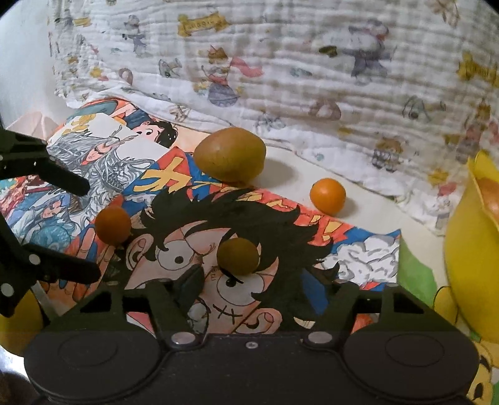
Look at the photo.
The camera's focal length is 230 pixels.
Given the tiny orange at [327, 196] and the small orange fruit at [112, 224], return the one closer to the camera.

small orange fruit

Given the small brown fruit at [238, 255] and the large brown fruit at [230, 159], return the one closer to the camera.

small brown fruit

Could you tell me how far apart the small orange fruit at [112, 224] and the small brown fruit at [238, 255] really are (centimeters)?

10.4

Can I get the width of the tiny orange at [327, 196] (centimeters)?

3.6

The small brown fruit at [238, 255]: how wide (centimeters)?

3.1

